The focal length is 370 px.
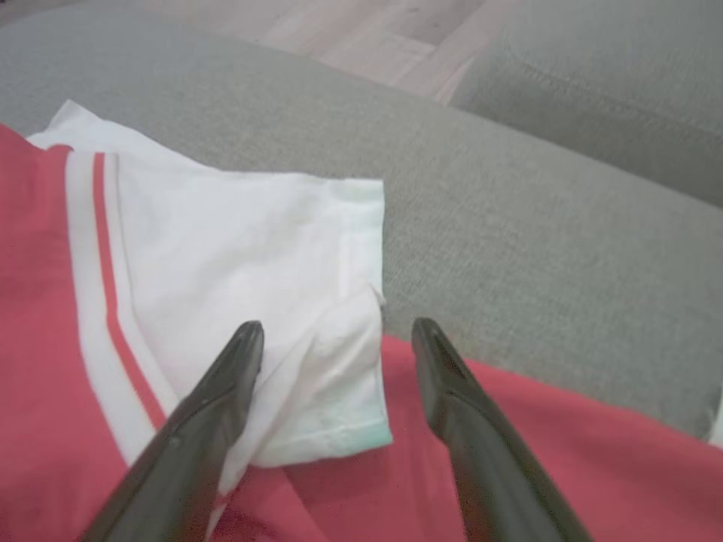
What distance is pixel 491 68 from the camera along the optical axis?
0.371 meters

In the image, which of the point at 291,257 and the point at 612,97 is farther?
the point at 612,97

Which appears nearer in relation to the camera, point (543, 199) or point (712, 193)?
point (543, 199)

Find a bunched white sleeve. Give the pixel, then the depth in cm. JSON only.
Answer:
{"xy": [270, 248], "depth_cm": 15.0}

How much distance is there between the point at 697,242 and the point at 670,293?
4.0 centimetres

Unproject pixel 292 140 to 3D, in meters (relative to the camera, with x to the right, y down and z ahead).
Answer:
(-0.038, -0.072, 0.208)

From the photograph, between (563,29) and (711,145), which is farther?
(563,29)

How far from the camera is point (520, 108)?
1.126 feet

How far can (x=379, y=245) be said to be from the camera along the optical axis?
0.155 m

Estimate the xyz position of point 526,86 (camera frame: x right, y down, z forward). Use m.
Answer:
(0.140, -0.158, 0.338)

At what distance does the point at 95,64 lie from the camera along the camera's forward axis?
0.909 feet

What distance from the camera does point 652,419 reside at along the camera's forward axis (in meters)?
0.116

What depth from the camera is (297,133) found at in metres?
0.212

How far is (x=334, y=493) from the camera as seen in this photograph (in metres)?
0.100

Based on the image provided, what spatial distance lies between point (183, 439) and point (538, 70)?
38.1 centimetres

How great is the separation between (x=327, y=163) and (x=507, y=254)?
98 millimetres

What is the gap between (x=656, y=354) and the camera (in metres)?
0.132
